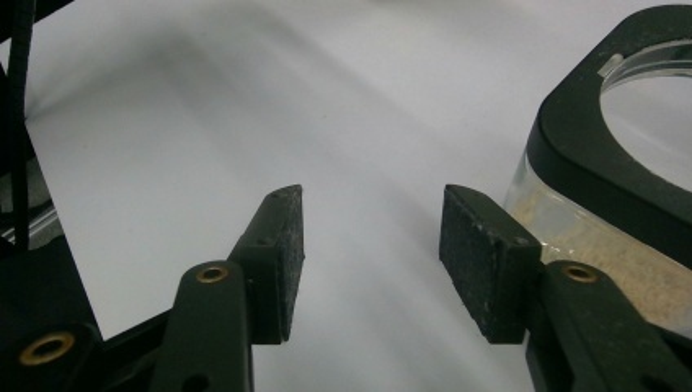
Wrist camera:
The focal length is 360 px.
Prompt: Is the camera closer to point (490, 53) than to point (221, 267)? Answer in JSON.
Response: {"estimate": false}

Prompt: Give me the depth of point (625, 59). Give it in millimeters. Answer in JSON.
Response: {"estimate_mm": 103}

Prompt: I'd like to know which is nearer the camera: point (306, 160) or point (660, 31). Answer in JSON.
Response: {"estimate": "point (660, 31)"}

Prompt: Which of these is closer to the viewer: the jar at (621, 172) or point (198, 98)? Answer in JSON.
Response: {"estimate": "jar at (621, 172)"}

